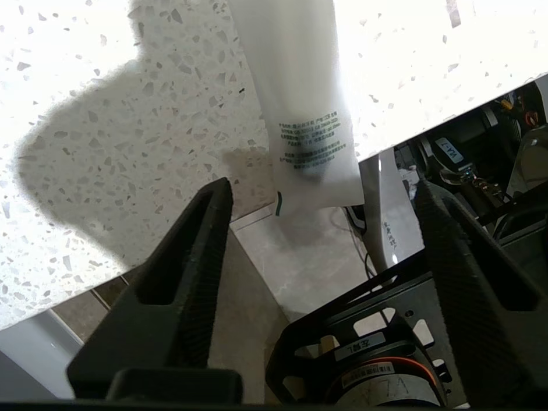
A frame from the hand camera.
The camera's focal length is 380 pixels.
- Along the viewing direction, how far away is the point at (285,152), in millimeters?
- approximately 137 mm
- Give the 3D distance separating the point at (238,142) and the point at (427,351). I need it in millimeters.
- approximately 241 mm
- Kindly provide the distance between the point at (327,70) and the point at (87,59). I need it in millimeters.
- approximately 84 mm
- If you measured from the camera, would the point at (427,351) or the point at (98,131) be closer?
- the point at (98,131)
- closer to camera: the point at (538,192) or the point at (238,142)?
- the point at (238,142)
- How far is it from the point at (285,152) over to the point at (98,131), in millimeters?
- approximately 71 mm
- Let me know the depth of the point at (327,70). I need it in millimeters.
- approximately 133 mm
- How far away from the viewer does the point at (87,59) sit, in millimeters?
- approximately 136 mm
